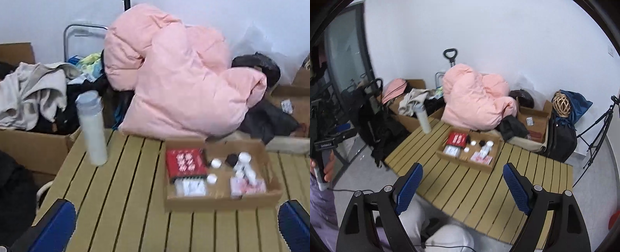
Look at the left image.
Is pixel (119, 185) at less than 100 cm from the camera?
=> yes
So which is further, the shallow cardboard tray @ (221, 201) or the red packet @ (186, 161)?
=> the red packet
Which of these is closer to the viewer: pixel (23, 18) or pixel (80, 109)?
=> pixel (80, 109)
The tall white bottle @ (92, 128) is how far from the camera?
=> 61.8 cm
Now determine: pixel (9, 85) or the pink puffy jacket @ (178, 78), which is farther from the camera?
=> pixel (9, 85)
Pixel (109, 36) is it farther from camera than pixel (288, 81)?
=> no
